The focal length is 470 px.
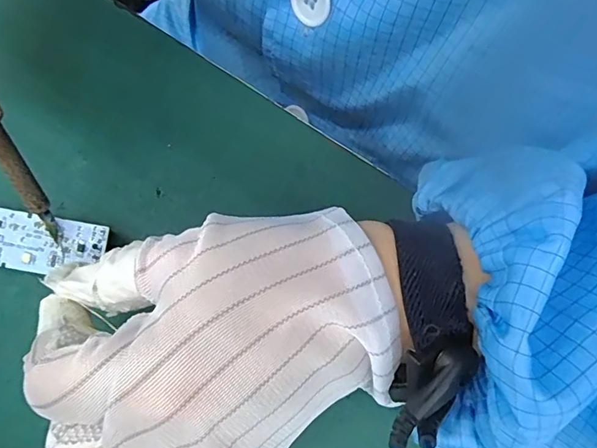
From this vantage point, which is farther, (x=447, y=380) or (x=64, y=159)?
(x=64, y=159)

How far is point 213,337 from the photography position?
12.6 centimetres

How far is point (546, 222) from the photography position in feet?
0.400

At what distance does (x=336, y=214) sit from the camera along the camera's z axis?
0.157 metres

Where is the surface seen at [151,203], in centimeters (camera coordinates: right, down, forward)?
(-6.5, -0.9, 21.1)

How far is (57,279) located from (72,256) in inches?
1.46

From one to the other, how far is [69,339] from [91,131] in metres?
0.115

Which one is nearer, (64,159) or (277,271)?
(277,271)

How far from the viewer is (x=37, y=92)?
0.223 metres

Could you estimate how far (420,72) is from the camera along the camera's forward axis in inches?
7.66

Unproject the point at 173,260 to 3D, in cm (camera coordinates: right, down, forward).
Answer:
(-3.9, 1.1, 14.6)

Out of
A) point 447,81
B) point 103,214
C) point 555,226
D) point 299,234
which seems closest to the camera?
point 555,226

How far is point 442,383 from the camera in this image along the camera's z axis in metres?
0.134

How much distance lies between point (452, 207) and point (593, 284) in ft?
0.148

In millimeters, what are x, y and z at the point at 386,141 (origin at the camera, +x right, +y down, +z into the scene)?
(47, -43, 252)

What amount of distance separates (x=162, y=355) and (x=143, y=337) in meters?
0.010

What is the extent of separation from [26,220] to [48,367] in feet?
0.297

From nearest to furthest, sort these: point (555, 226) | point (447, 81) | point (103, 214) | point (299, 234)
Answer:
1. point (555, 226)
2. point (299, 234)
3. point (447, 81)
4. point (103, 214)

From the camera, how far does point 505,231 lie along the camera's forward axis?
0.437 ft

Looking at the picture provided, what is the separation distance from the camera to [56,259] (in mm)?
199

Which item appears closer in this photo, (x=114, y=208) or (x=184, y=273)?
(x=184, y=273)

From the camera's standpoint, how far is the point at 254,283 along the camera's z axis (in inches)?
5.24

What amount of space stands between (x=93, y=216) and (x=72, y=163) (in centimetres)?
2.9
